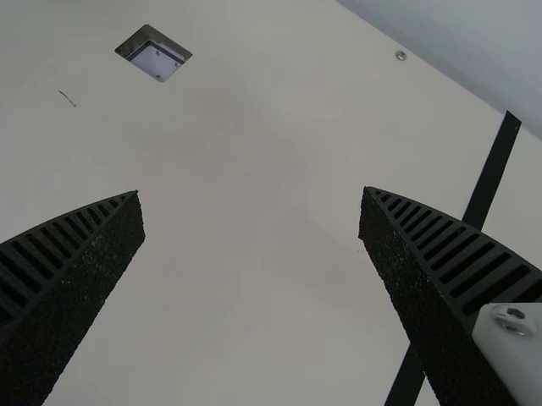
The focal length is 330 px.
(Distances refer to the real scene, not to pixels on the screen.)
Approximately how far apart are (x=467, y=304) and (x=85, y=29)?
0.41m

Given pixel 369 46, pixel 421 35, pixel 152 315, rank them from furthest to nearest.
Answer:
pixel 421 35 > pixel 369 46 > pixel 152 315

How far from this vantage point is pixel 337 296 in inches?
12.26

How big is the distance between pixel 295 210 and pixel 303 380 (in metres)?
0.15

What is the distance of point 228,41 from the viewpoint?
37.8 centimetres

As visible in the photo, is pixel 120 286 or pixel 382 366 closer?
pixel 120 286

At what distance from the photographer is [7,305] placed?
67 millimetres

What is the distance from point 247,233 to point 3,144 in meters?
0.23

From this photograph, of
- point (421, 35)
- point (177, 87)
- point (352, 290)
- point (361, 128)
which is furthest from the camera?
point (421, 35)

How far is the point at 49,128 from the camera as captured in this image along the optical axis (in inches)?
11.91

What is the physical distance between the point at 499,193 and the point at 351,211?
0.639ft

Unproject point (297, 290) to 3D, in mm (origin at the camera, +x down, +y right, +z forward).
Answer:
(81, 24, 305)

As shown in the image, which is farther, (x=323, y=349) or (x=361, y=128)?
(x=361, y=128)

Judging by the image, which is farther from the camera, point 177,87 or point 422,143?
point 422,143

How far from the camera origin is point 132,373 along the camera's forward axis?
0.842 ft

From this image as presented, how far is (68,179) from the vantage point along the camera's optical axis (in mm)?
292

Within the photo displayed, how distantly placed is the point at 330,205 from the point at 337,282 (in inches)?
3.06

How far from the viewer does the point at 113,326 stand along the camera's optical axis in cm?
26.4

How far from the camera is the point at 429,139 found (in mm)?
394

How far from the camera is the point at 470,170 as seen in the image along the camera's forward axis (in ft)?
1.29

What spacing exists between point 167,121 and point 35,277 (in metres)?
0.28

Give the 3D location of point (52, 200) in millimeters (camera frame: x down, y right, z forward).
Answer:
(-1, -189, 284)

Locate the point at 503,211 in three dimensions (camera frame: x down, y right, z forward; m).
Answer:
(0.011, 0.270, 0.383)
